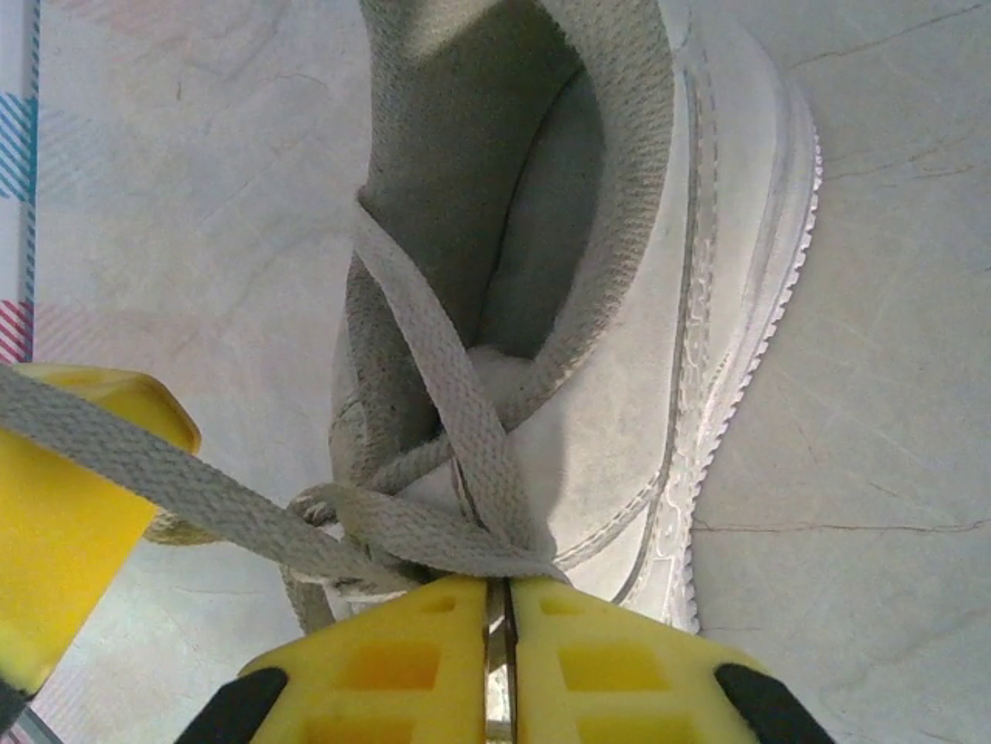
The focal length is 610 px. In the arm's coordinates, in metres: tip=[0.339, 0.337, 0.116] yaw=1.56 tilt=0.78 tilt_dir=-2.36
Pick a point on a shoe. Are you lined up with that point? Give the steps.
Shoe: at (638, 174)
Where the gripper would land if it went straight down: (582, 565)
Error right in the picture: about 0.018 m
Error up in the picture: about 0.066 m
Picture right, in the arm's axes = (cos(yaw), sin(yaw)) = (cos(1.56), sin(1.56)) = (0.011, 1.000)
Picture up, in the arm's axes = (-sin(yaw), cos(yaw)) = (-1.000, 0.011)
Move = error right * picture right + error up * picture up = 0.018 * (0.011, 1.000) + 0.066 * (-1.000, 0.011) = (-0.066, 0.019) m
New position = tip + move = (0.339, 0.337) + (-0.066, 0.019) = (0.273, 0.356) m
Distance to move = sqrt((-0.066)^2 + 0.019^2) = 0.069 m
Lined up (within 0.02 m)? 0.069 >= 0.02, so no
